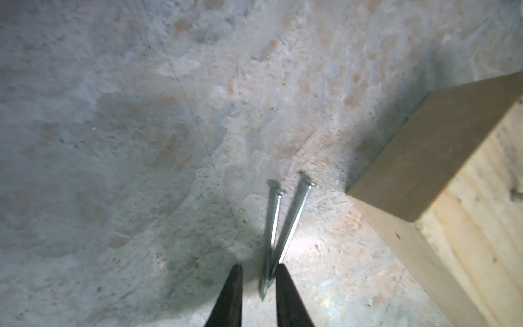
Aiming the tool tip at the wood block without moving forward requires 71 mm to the right and 45 mm up.
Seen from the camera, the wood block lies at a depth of 75 mm.
